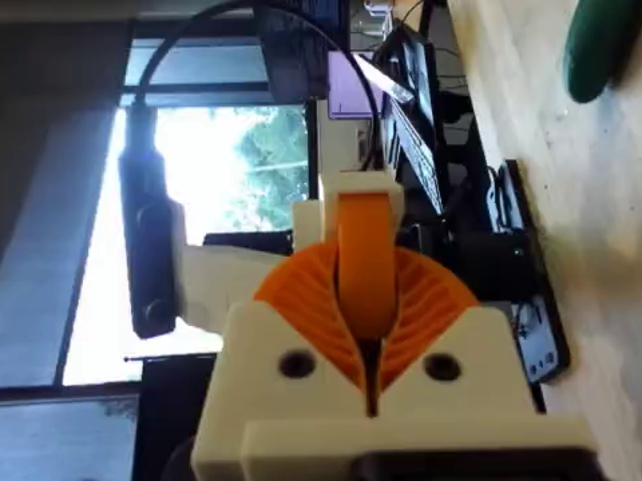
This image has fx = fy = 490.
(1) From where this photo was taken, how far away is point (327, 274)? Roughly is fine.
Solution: 15 cm.
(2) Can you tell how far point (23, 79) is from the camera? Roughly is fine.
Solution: 300 cm.
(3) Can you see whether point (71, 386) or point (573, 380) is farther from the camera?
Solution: Point (71, 386).
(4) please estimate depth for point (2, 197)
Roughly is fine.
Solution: 266 cm.
